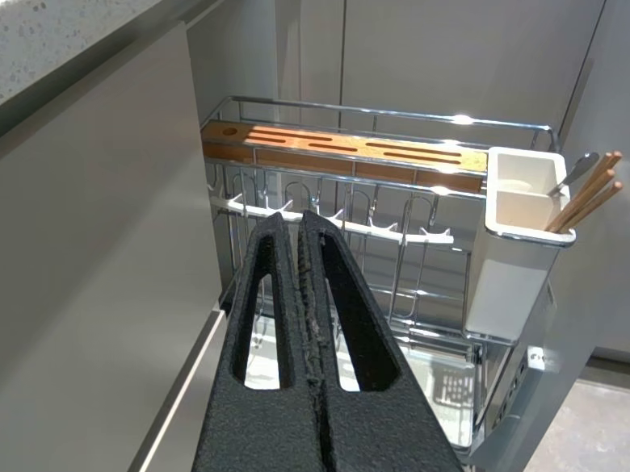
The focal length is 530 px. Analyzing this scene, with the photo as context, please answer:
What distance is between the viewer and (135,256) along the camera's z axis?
0.409 metres

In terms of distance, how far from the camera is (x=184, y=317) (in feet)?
1.723

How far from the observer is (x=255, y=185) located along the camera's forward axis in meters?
0.681

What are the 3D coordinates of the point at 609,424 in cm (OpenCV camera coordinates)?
(51.3, 33.5, 99.4)

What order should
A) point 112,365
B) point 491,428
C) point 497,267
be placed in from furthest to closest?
1. point 491,428
2. point 497,267
3. point 112,365

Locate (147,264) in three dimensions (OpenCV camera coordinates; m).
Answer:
(-0.143, 0.024, 0.430)

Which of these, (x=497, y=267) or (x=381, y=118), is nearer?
(x=497, y=267)

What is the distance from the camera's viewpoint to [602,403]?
3.359ft

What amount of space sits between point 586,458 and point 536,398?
40.0cm

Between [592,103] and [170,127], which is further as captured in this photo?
[592,103]

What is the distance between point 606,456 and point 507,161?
2.032ft

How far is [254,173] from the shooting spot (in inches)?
26.55

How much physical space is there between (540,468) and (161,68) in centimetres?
88.6

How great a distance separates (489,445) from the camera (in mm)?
760

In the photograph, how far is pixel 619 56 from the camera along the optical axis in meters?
0.588

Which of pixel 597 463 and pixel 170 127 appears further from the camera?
pixel 597 463

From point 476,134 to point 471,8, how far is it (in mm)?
181

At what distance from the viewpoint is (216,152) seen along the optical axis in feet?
2.184

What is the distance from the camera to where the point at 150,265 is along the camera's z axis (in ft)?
1.433

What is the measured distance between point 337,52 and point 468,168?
0.972ft

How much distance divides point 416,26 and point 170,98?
1.458 feet

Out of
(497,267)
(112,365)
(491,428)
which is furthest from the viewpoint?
(491,428)

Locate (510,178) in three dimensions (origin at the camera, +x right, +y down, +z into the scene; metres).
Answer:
(0.216, -0.064, 0.634)
